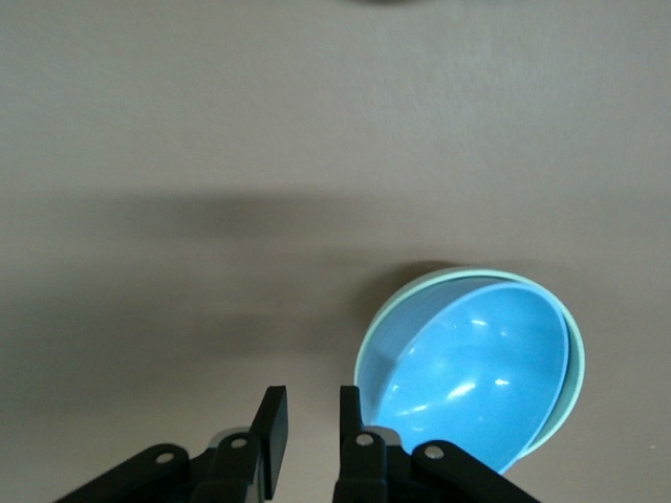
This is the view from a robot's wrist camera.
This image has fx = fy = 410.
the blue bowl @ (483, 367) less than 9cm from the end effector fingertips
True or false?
False
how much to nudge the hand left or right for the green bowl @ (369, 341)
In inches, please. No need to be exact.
Right 1in
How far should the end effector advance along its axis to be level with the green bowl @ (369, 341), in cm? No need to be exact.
7cm
